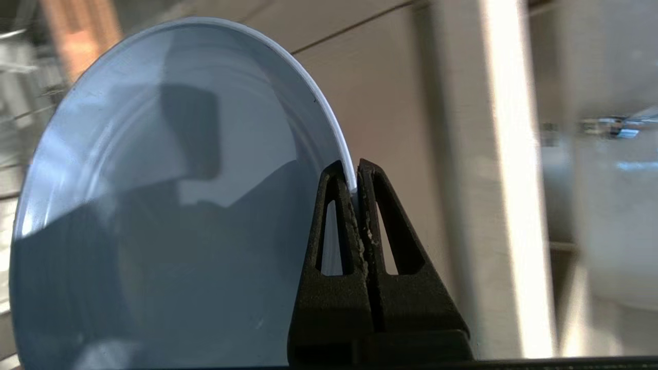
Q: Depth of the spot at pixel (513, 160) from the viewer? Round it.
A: 0.29 metres.
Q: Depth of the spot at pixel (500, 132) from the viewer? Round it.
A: 0.27 metres.
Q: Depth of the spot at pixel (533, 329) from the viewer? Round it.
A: 0.30 metres.
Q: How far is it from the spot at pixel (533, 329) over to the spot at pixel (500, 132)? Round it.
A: 0.18 metres.
